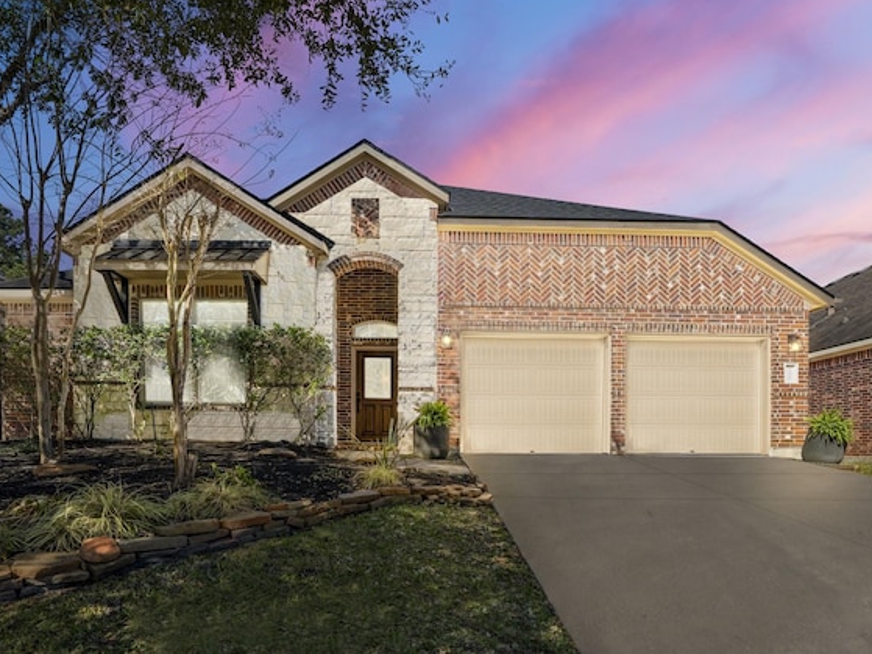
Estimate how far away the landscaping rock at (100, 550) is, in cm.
405.1
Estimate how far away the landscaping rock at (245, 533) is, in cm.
494.9
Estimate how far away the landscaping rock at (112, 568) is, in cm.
409.0
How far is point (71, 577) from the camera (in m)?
3.920
